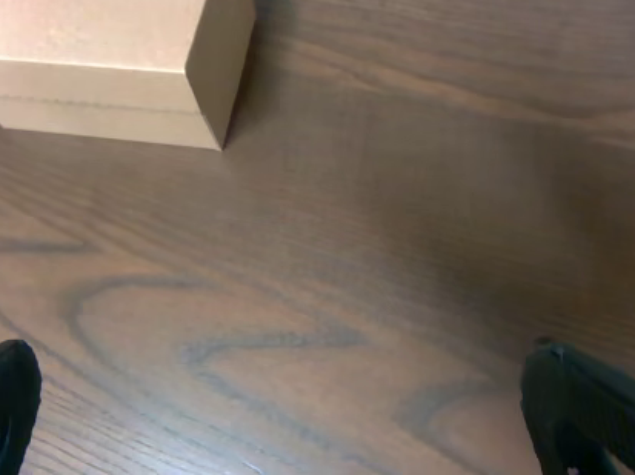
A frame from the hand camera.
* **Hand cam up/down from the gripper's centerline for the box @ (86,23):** up
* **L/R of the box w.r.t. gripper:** left
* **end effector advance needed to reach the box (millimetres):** 249
